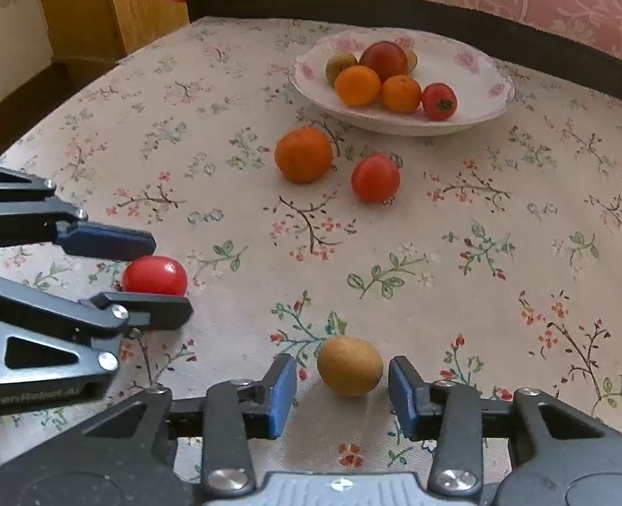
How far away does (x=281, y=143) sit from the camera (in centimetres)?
24.0

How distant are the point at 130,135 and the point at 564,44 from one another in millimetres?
430

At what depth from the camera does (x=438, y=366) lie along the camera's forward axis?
6.55 inches

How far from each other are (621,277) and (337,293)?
0.18 meters

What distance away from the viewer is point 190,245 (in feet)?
0.73

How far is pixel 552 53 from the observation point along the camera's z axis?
0.31m

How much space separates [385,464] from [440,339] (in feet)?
0.21

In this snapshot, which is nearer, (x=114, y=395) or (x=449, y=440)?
(x=449, y=440)

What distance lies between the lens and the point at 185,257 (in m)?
0.22

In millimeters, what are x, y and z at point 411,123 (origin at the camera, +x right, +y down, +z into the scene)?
(61, -81, 227)

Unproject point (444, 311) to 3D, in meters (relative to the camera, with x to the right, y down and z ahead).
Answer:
(0.066, 0.029, 0.184)

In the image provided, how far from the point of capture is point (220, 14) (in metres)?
0.48

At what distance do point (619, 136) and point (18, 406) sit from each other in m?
0.45

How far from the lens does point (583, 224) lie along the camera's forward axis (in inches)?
8.22

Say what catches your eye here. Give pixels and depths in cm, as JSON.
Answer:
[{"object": "table", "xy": [520, 246], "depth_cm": 20.4}, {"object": "tomato", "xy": [154, 276], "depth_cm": 17.6}, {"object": "small brown fruit", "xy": [349, 364], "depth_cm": 13.3}]

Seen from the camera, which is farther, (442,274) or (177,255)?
(177,255)

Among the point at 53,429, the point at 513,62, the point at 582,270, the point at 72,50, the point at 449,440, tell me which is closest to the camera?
the point at 449,440

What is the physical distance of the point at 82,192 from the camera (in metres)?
0.26
